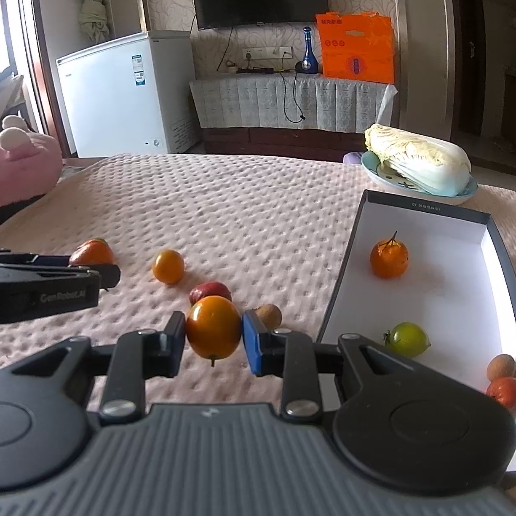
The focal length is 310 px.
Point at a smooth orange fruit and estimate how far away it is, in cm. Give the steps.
Position in the image: (212, 322)
Opposite edges: (198, 301), (230, 355)
Span in the image = sqrt((230 - 198)^2 + (355 - 301)^2) = 63 px
Real span: about 2.9 cm
Distance from the camera = focal length * real span / span in the image = 310 * 2.9 / 63 = 14.3 cm
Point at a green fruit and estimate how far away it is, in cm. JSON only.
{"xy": [407, 339], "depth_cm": 18.6}
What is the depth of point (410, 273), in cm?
27.0
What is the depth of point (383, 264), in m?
0.26
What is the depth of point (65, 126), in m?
2.18
